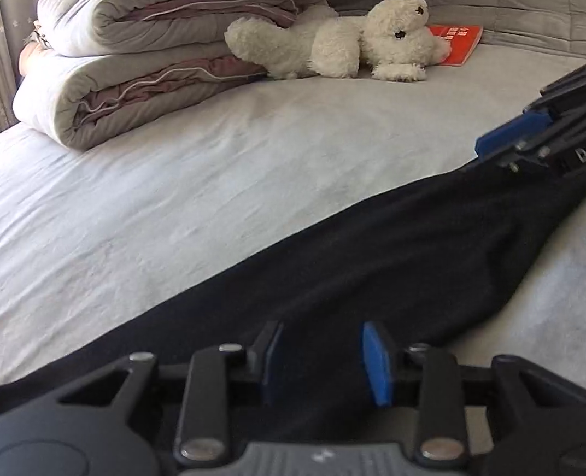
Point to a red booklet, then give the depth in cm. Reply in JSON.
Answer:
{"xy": [457, 42], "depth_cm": 59.5}

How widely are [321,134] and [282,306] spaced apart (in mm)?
249

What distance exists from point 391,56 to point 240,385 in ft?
1.799

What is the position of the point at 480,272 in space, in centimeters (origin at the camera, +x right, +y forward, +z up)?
(9.5, 19.3, -1.8)

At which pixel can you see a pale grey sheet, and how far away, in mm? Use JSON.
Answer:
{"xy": [118, 198], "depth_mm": 369}

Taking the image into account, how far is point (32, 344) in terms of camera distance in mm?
221

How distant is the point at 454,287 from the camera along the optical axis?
188 mm

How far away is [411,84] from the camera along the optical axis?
481 millimetres

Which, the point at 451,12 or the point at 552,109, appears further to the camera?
the point at 451,12

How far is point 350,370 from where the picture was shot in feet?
0.514

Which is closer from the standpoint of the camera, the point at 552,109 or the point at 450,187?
the point at 552,109

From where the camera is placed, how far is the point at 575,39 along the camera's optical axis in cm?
50.9

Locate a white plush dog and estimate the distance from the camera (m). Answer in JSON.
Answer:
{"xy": [348, 39], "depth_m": 0.538}

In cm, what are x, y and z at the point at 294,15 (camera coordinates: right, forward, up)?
(-0.4, 73.1, 44.3)

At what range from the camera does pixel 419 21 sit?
1.677 ft

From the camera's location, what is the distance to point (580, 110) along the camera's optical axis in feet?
0.549

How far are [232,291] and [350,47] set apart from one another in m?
0.455

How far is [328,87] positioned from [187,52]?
25.6 cm

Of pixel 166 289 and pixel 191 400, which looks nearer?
pixel 191 400

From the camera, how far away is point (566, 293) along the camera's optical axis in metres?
0.174
